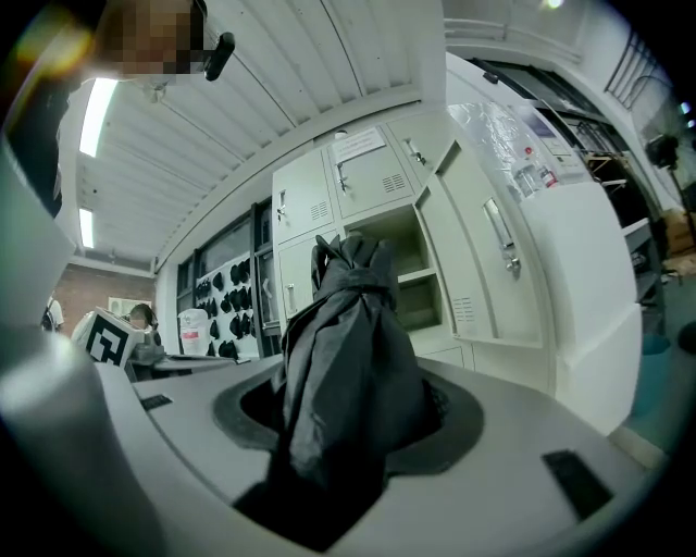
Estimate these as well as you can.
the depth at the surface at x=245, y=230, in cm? 200.7 centimeters
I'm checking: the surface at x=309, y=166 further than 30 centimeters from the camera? Yes
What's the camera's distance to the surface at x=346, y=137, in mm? 633 millimeters
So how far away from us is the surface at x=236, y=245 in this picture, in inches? 79.6 inches
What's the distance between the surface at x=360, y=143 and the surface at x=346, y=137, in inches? 3.9 inches
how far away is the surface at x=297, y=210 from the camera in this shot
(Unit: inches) 25.3 inches
